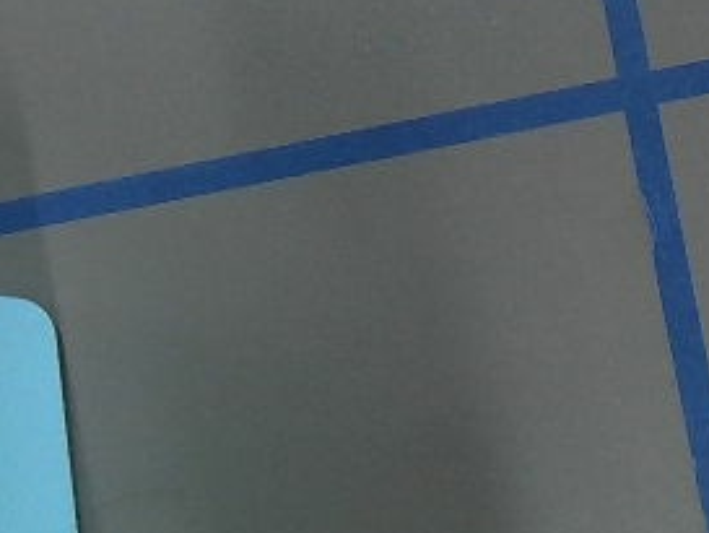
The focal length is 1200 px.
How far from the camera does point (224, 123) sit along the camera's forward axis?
1.247 feet

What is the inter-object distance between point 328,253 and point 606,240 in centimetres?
8.6

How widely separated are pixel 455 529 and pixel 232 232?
11.4cm

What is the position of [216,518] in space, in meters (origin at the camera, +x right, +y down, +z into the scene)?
(-0.041, 0.077, 0.381)

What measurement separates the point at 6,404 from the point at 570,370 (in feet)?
0.53

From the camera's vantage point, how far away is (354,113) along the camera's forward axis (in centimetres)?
37.3

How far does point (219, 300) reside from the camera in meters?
0.38

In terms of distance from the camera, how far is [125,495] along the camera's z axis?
386mm

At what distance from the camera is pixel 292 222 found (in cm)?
37.6

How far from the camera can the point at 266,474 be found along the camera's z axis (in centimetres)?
37.8

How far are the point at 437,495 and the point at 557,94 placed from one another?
0.417 ft

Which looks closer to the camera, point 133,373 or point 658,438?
point 658,438

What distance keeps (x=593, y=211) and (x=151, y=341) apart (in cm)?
14.2

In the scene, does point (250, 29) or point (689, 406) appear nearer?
point (689, 406)

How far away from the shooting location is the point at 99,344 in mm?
388

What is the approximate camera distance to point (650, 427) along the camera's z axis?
35.7 centimetres

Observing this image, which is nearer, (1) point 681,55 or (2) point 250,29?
(1) point 681,55

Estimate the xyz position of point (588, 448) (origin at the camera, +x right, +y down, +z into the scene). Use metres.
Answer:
(0.070, 0.055, 0.361)

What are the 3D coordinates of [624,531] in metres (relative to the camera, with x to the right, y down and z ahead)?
(0.081, 0.079, 0.359)

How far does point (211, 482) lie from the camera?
0.38 meters

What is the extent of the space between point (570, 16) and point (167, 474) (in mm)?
188
